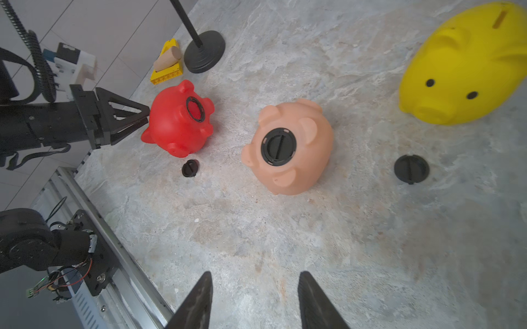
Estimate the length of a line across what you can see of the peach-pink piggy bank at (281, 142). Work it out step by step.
Actual size ≈ 9.6 cm
Edge pixels: (256, 130), (326, 164)
Apparent size = √((326 - 256)² + (164 - 130)²) = 78 px
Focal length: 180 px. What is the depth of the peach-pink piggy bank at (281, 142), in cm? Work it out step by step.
Distance = focal length · actual size / apparent size = 180 · 9.6 / 78 = 22.2 cm
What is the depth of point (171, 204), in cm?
36.8
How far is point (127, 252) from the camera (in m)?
0.372
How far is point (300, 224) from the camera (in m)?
0.275
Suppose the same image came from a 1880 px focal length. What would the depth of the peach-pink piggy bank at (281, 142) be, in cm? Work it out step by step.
Distance = focal length · actual size / apparent size = 1880 · 9.6 / 78 = 231.4 cm
